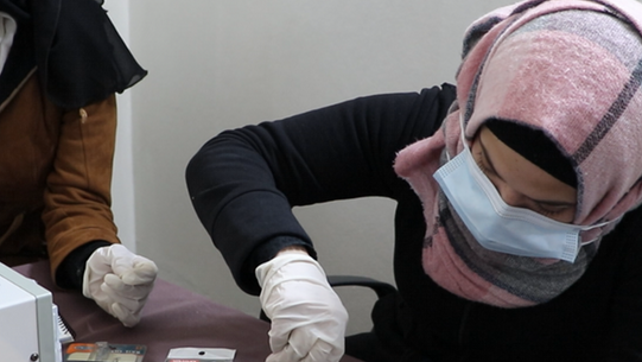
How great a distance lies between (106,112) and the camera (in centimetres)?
147

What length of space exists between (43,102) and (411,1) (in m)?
0.76

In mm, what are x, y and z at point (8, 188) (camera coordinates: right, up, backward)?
(-615, -14, -1448)

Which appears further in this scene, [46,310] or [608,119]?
[608,119]

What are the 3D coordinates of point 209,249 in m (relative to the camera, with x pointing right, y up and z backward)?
(-0.32, -0.20, -2.11)

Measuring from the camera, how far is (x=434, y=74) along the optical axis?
1.54 meters

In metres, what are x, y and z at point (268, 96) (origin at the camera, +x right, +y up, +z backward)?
(-0.13, 0.21, -1.88)

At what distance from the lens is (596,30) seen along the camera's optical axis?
2.66ft

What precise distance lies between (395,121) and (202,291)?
3.77ft

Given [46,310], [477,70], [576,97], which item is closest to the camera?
[46,310]

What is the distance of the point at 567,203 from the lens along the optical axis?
0.87 m

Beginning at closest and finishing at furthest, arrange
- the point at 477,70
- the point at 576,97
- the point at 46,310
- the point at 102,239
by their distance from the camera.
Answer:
1. the point at 46,310
2. the point at 576,97
3. the point at 477,70
4. the point at 102,239

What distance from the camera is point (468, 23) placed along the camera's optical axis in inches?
57.8

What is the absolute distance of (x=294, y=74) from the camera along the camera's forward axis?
1810 mm

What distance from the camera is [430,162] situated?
1.04 meters

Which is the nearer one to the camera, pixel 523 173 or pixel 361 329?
pixel 523 173

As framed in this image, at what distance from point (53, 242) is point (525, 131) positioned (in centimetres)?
84

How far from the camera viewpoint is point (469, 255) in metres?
0.97

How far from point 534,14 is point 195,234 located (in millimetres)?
1471

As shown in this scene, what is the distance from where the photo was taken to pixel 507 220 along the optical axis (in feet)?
2.90

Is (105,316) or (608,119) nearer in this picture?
(608,119)

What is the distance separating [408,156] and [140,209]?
1501 mm

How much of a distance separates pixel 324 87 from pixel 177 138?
59 centimetres
